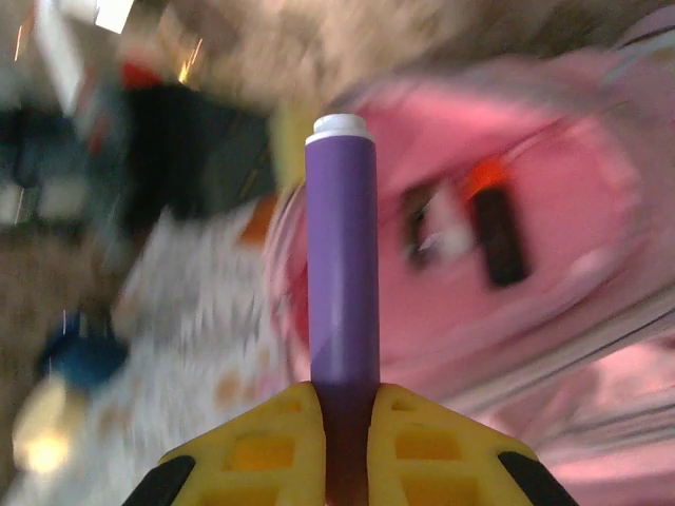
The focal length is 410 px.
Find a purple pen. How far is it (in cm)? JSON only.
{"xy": [341, 147], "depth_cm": 8.4}
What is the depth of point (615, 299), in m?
0.18
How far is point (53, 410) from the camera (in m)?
0.56
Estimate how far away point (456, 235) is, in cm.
24.9
